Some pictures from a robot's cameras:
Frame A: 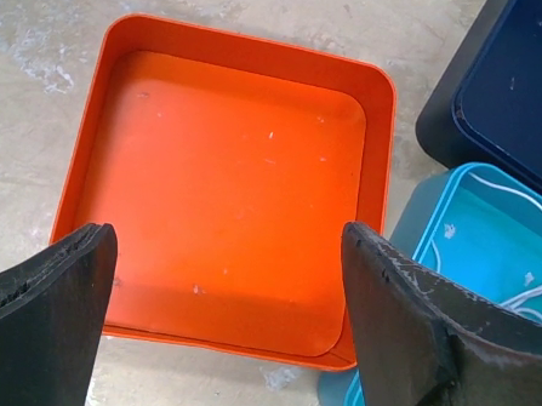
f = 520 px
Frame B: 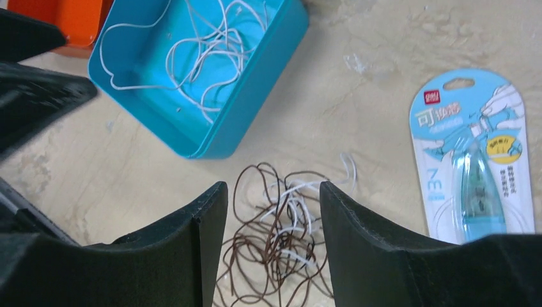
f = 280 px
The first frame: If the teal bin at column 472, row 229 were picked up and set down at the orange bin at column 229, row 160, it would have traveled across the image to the left.
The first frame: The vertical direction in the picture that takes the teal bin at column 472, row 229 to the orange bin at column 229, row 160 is up.
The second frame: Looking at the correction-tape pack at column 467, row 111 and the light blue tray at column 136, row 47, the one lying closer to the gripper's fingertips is the correction-tape pack.
